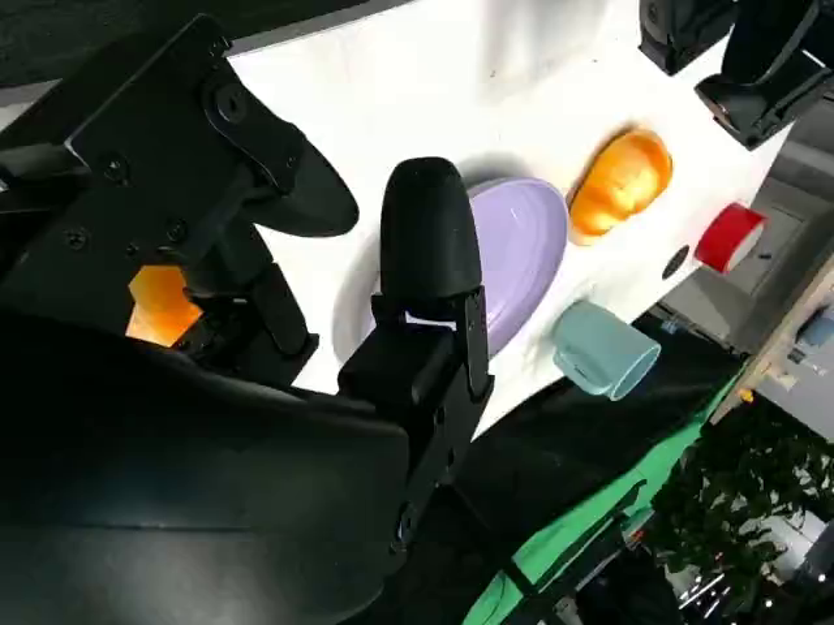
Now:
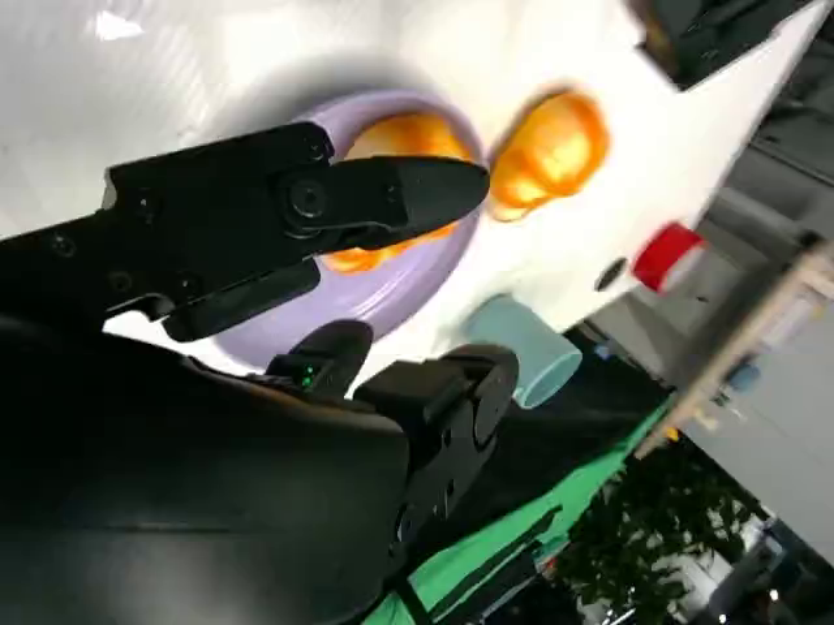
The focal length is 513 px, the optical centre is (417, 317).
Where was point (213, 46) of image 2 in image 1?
[376, 177]
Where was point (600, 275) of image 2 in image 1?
[665, 266]
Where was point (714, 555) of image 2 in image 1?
[805, 513]
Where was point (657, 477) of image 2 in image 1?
[735, 439]
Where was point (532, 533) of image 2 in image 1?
[619, 507]
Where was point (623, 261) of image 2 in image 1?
[686, 248]
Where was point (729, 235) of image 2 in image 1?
[787, 186]
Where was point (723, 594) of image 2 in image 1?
[819, 552]
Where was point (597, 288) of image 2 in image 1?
[663, 276]
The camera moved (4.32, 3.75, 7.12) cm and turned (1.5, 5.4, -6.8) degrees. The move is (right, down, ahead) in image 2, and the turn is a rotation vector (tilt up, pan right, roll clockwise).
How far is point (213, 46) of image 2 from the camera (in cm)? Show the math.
Same point in image 1: (376, 177)
Lens distortion: small
With the camera's turn undone = (376, 177) rotated by (-1.5, -5.4, 6.8) degrees = (344, 183)
Shift in y = 183 - 46 = 137 px
Pixels from centre = 183 - 317 = -134 px
Depth = (focal length · move down - pixels from centre · move ahead) / shift = (513 · 3.75 - (-134) · 7.12) / 137 = (1923.75 - (-954.08)) / 137 = 2877.83 / 137 = 21.0 cm
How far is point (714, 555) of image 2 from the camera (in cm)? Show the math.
Same point in image 1: (805, 513)
Lens distortion: small
With the camera's turn undone = (805, 513) rotated by (-1.5, -5.4, 6.8) degrees = (713, 556)
Shift in x = 713 - 714 = -1 px, too small to triangulate
Estimated depth ≈ 356.2 cm
